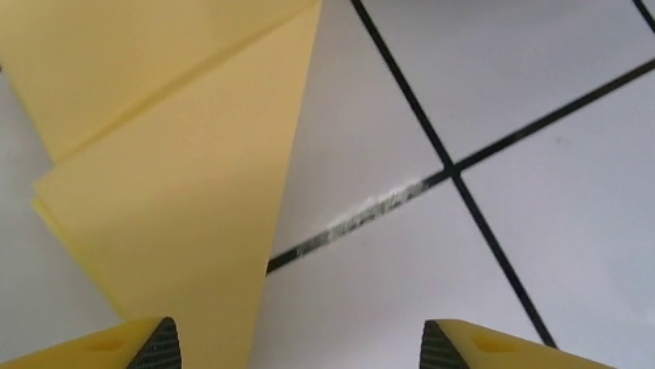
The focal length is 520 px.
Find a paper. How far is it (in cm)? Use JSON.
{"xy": [152, 39], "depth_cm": 16.3}
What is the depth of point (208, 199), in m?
0.16
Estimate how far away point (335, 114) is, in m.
0.18
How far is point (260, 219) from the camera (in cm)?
15.8
